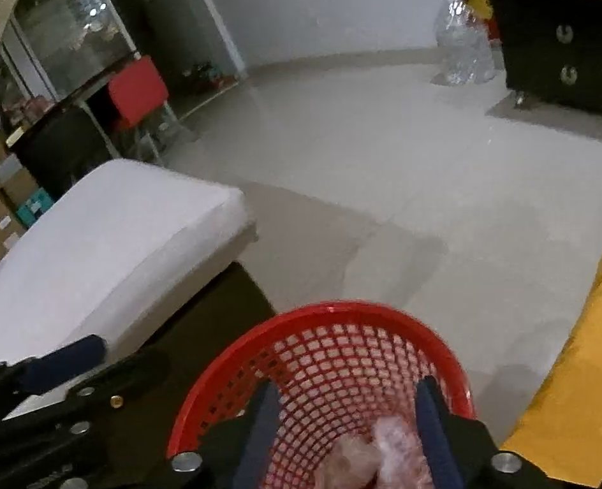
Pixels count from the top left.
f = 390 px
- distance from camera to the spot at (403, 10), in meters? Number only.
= 1.8
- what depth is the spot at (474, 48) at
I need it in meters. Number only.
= 1.4
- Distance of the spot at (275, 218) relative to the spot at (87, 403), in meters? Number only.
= 1.1
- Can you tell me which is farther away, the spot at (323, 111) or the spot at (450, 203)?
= spot at (323, 111)
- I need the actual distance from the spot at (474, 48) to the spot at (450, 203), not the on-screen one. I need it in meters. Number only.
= 0.9
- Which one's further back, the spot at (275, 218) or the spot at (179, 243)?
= spot at (275, 218)
